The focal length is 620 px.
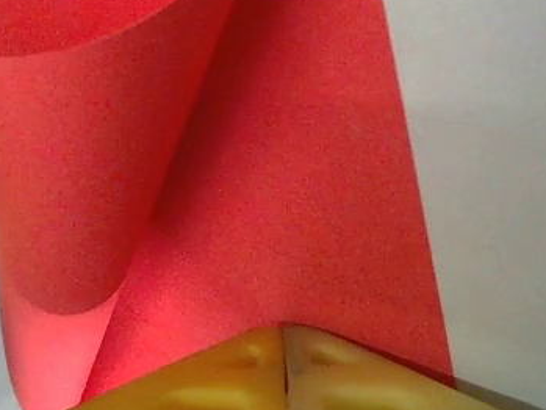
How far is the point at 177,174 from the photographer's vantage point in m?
0.095

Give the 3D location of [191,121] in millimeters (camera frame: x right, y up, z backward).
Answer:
(-12, 12, -87)

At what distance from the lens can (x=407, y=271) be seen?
0.075 meters

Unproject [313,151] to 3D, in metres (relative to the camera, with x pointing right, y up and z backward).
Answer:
(0.005, 0.007, -0.075)

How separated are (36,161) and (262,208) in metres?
0.031

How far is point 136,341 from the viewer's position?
13.1 centimetres

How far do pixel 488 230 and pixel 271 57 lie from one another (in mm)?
31

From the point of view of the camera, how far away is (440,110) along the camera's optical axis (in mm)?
61

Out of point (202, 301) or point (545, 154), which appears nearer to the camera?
point (545, 154)

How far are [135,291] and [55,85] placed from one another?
0.187 ft

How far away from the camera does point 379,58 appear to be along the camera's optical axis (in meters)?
0.063

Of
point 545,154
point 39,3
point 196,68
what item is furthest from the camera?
point 39,3

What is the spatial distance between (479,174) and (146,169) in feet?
0.151

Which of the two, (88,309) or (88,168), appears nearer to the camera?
(88,168)

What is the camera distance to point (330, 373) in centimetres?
7.8

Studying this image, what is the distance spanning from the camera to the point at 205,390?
7.4cm

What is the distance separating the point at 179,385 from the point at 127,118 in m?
0.033

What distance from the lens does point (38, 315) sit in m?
0.112

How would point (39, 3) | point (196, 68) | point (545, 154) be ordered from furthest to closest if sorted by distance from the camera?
point (39, 3) > point (196, 68) > point (545, 154)

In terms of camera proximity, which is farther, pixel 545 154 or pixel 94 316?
pixel 94 316

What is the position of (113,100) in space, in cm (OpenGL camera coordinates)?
(-2.0, 1.3, -7.5)

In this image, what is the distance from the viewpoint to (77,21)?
0.094 m
